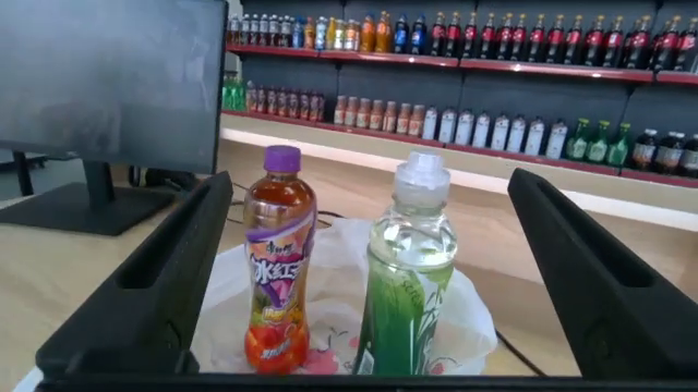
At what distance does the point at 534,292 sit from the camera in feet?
1.70

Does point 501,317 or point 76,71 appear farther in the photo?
point 76,71

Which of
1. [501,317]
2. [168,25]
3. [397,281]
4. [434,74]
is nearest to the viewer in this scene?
[397,281]

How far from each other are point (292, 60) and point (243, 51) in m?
0.28

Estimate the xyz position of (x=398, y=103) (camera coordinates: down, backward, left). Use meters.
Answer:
(-0.523, -2.023, -0.274)

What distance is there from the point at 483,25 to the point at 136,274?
6.618ft

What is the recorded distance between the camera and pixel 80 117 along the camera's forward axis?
598 millimetres

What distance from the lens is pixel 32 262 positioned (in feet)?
1.62

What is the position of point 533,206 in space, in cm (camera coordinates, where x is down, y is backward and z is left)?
(0.3, -11.0, -5.7)

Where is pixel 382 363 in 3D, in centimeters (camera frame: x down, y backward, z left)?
(13.5, -28.7, -2.6)

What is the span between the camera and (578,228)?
0.10m

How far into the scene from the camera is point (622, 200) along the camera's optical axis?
0.39 m

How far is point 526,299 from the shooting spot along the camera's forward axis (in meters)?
0.50

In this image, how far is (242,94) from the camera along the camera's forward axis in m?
2.04

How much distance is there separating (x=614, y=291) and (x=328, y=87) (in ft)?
7.04

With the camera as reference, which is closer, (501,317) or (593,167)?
(501,317)

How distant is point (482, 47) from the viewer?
1.64 m

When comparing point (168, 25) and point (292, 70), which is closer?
point (168, 25)

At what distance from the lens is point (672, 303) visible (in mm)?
72

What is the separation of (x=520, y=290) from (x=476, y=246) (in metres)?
0.09

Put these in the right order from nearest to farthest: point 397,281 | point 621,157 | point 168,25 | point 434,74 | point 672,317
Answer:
point 672,317, point 397,281, point 168,25, point 621,157, point 434,74

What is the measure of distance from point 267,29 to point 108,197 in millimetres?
1570

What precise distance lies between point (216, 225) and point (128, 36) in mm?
628
